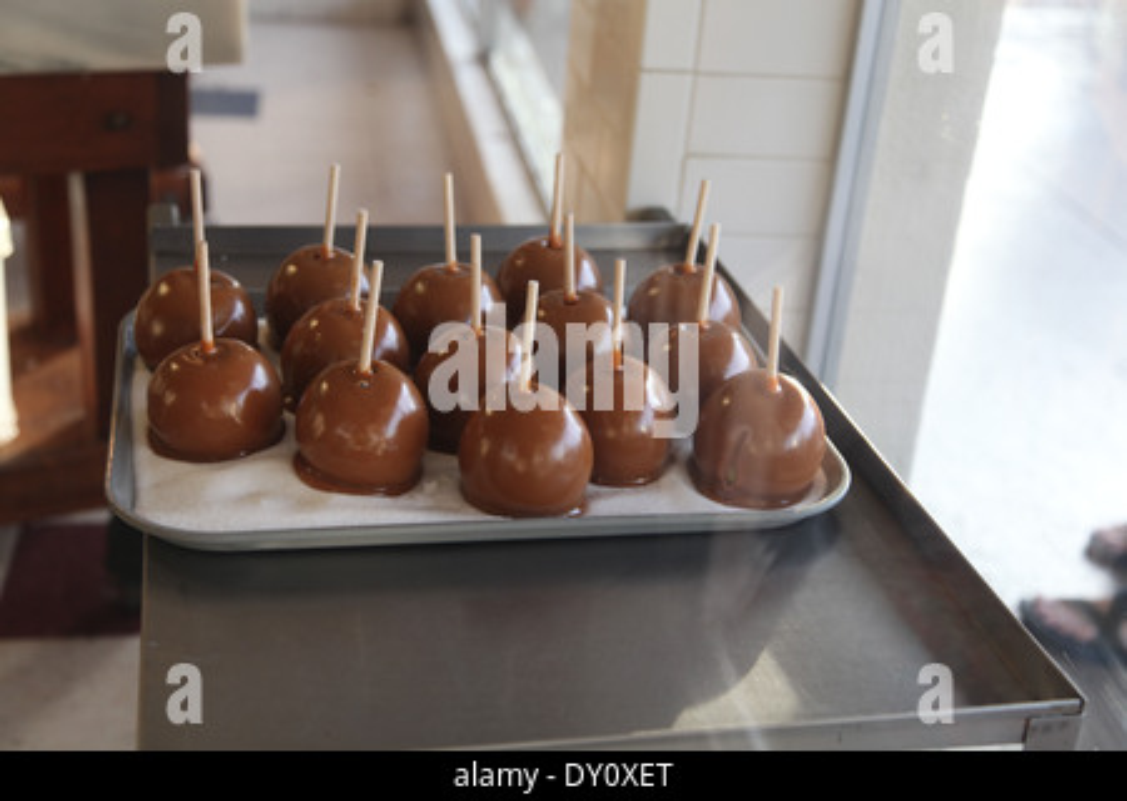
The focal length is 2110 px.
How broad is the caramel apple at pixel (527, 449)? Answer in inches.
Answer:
Approximately 3.2 inches.
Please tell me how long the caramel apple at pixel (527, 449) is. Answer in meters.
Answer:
I'd guess 0.143 meters.
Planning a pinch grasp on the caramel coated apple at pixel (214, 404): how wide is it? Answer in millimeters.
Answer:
Somewhere near 84 millimeters.
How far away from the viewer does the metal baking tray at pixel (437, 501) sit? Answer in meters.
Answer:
Approximately 1.329 meters.
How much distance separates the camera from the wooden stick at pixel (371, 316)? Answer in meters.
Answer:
1.302 meters from the camera.
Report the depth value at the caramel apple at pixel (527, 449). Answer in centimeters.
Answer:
Close to 128.8 centimeters.
